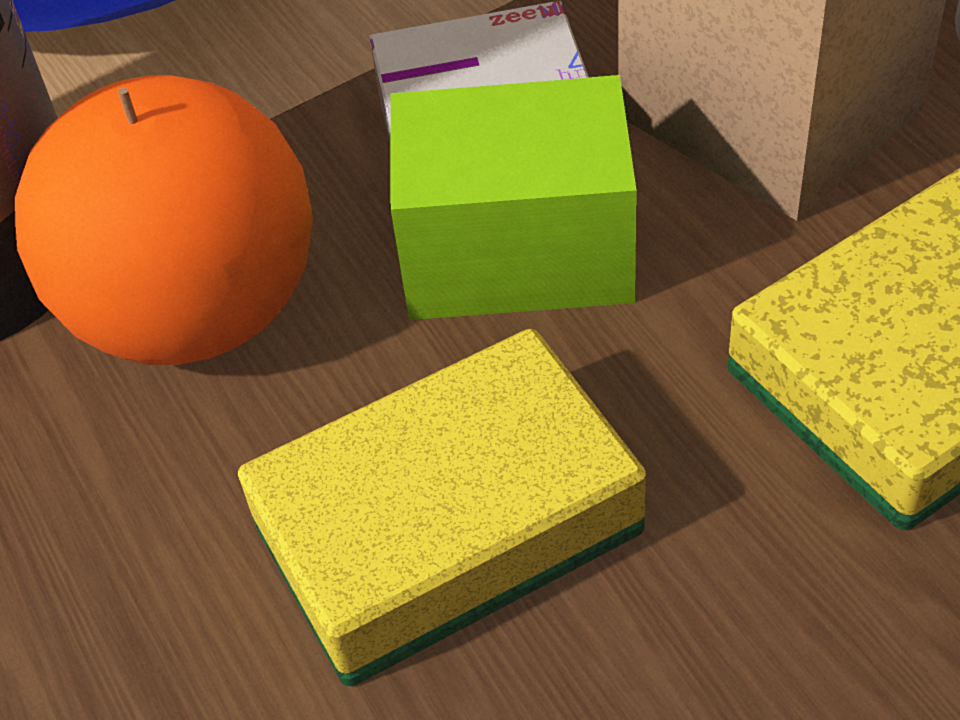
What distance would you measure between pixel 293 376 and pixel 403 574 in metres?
0.095

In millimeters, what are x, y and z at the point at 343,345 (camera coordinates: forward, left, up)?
(436, 39, 4)

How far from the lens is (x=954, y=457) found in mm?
369

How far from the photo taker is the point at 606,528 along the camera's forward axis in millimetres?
377

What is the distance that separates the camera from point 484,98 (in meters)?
0.429

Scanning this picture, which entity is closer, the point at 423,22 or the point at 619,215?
the point at 619,215

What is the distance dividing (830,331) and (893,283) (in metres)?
0.024

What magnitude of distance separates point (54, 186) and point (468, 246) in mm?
110

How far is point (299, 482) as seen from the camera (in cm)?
37.3

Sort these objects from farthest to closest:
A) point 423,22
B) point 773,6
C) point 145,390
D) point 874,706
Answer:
point 423,22, point 145,390, point 773,6, point 874,706

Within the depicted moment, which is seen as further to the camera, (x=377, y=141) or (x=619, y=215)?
(x=377, y=141)

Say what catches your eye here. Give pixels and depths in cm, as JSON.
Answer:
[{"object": "block", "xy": [513, 197], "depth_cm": 40.4}]

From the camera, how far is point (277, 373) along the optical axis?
0.431 m

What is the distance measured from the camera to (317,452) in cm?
37.8

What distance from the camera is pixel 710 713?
357 mm

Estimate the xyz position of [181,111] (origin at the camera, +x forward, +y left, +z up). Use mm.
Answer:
(394, 78, 65)

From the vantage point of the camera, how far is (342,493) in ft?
1.215

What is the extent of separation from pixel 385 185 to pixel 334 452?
12.5cm
